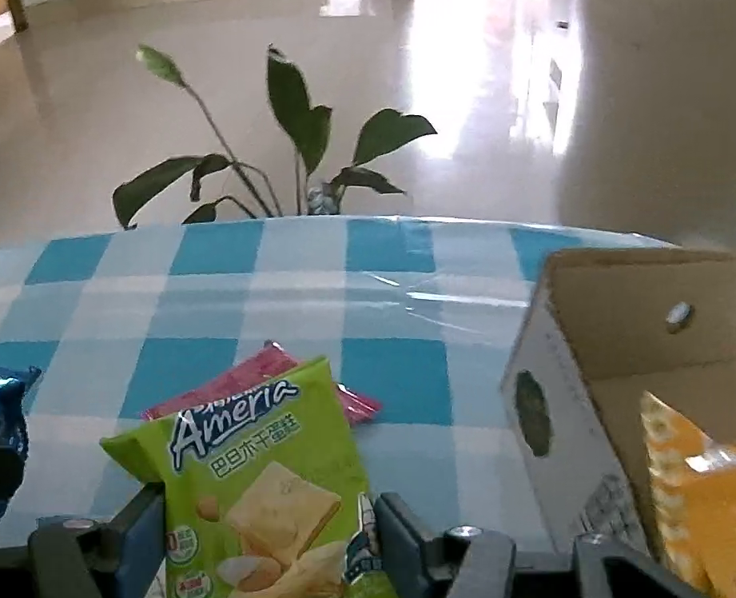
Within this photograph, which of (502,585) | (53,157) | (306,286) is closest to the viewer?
(502,585)

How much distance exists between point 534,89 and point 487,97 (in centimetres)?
16.4

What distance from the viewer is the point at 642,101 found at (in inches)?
22.88

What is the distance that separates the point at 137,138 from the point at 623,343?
119.4 cm

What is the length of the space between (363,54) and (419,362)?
1.545 metres

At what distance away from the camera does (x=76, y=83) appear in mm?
1544

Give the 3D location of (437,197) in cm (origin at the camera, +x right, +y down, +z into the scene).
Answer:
(12.8, -18.5, 106.7)

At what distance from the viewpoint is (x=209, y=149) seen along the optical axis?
1.173 metres

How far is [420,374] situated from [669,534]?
0.165 metres

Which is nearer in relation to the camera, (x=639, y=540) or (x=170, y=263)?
(x=639, y=540)

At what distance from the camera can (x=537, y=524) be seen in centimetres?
24.0

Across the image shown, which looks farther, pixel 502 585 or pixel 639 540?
pixel 639 540

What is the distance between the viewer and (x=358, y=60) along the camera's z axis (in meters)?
1.620

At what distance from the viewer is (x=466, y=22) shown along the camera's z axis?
195.3 centimetres

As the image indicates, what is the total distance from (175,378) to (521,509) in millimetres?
185

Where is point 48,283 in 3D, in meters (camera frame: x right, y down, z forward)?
(-0.215, -0.015, 0.362)

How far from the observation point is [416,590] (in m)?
0.097

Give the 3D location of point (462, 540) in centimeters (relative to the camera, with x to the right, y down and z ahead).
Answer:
(1.7, 4.0, 9.4)

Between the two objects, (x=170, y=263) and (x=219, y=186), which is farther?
(x=219, y=186)

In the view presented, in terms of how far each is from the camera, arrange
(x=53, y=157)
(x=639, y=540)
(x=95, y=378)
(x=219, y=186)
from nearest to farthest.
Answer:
(x=639, y=540)
(x=95, y=378)
(x=219, y=186)
(x=53, y=157)

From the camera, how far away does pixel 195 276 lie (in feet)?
1.182

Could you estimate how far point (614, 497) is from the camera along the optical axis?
188mm

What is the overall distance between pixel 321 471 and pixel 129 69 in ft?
5.840
